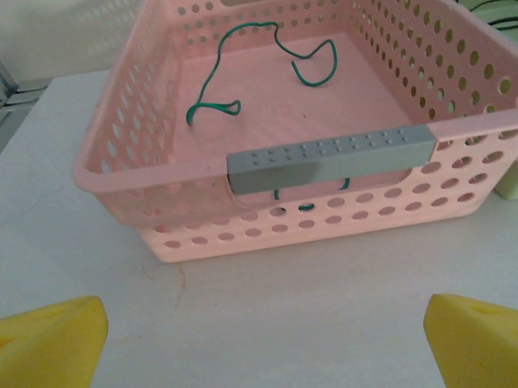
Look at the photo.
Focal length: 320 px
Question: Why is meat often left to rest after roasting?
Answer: Resting helps the meat keep more of its juices when it is cut.

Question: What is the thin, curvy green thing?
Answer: A piece of wire or cord

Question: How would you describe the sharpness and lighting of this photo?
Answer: Slightly soft and grainy, with dim, uneven light

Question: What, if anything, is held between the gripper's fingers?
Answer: The gripper isn't holding anything.

Question: Left or right: where is the pink basket at (121, 174) relative to the jaws?
Answer: left

